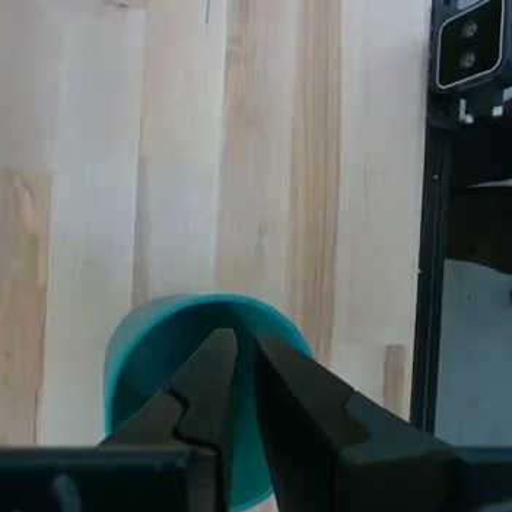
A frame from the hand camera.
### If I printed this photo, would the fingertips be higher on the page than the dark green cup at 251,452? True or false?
true

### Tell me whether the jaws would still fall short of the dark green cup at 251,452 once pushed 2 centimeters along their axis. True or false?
true

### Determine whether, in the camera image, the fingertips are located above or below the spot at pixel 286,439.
above

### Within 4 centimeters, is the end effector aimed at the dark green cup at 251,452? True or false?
false

